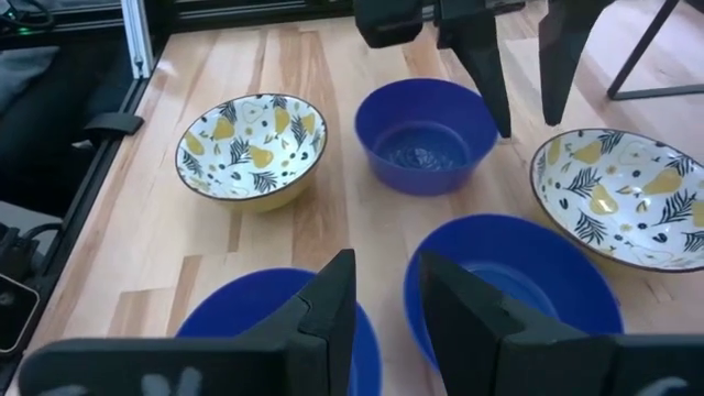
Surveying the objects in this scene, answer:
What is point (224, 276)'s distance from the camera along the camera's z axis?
27.1 centimetres

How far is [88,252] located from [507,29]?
53.1 centimetres

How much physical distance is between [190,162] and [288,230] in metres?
0.095

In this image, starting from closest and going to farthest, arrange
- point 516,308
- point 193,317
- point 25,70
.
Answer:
point 516,308 < point 193,317 < point 25,70

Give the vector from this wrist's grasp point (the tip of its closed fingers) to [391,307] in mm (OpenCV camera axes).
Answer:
(16, 56, 140)

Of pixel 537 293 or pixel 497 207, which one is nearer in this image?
pixel 537 293

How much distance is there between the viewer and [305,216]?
0.301 metres

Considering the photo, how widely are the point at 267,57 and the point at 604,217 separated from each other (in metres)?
0.407

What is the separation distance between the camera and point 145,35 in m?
0.451

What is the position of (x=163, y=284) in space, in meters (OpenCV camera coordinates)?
(-0.144, 0.064, 0.270)

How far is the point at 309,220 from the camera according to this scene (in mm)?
299

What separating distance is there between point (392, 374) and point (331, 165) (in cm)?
18.6

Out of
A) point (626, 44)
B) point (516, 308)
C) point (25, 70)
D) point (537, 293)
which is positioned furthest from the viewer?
point (25, 70)

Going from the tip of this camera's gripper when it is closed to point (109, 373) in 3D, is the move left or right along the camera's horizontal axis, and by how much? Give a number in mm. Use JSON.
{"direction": "left", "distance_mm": 36}

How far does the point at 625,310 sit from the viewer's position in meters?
0.238

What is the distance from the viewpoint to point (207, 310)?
0.214 m

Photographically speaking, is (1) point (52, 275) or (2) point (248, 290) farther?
(1) point (52, 275)

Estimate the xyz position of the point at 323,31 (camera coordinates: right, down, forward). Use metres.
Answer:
(-0.040, -0.233, 0.489)

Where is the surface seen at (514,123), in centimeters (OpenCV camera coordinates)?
(16.2, -7.7, 35.6)

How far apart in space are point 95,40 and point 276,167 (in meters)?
0.407

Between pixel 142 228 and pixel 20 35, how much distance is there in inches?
17.17

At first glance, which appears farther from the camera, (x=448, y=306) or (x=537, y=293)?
(x=537, y=293)

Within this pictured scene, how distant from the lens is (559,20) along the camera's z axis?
177 mm

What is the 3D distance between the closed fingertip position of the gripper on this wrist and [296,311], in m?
0.047

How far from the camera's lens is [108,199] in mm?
325

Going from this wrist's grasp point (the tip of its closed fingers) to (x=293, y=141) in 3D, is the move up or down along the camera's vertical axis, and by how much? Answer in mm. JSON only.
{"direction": "up", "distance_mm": 72}

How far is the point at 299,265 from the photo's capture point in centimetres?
27.3
